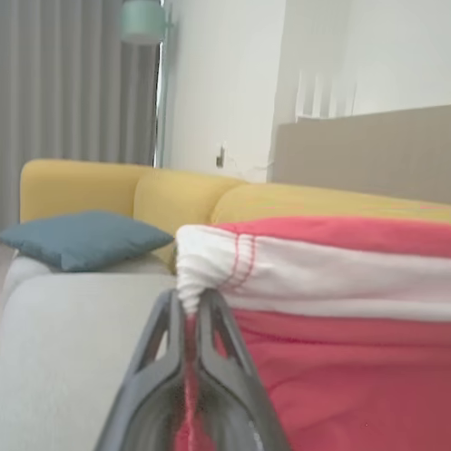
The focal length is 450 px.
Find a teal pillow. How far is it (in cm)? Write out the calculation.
Location: (81, 241)
Edges: (20, 252), (159, 230)
Size in the image = √((159 − 20)² + (252 − 230)²) = 141 px
Actual size ≈ 49.2 cm
Depth = focal length × actual size ÷ size in the image = 450 × 49.2 ÷ 141 = 157.0 cm
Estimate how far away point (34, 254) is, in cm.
150.0
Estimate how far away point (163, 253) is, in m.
1.772
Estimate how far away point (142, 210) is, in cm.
233.2
